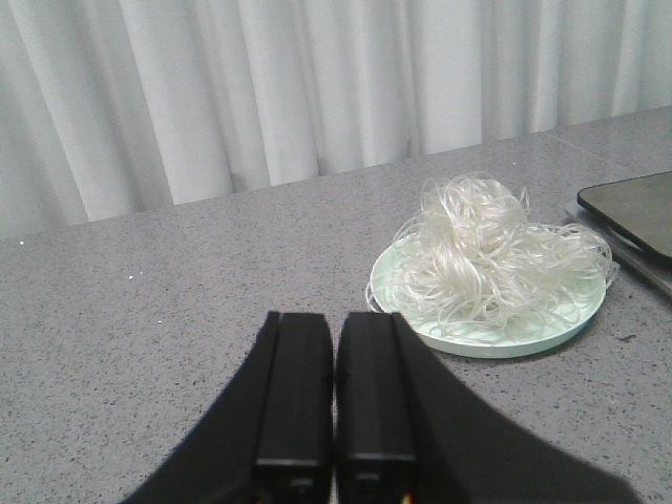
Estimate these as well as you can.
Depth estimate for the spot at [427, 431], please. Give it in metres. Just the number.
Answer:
0.074
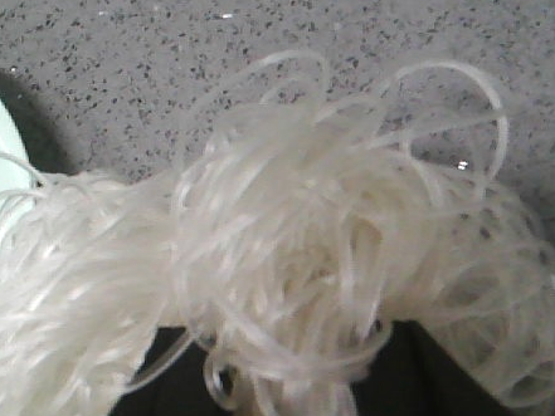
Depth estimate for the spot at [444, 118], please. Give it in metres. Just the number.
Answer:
0.216
